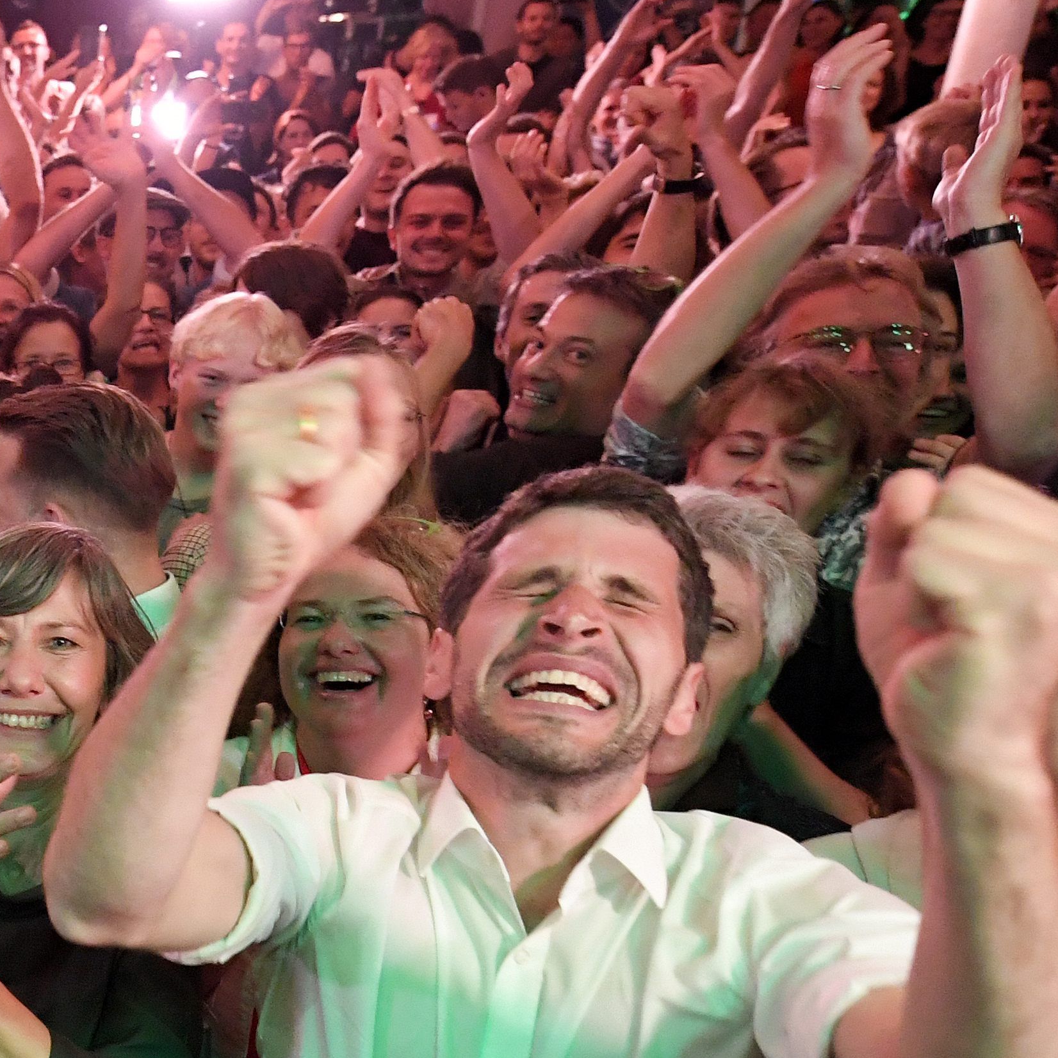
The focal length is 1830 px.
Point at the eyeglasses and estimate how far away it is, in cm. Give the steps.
Location: (352, 617)
Edges: (284, 618), (431, 618)
Apparent span = 431 - 284 = 147 px
True span ≈ 14.4 cm
Depth = focal length · true span / apparent span = 1830 · 14.4 / 147 = 179.3 cm
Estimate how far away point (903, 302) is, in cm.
217.9
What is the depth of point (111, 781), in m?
1.121
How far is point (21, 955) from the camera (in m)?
1.508
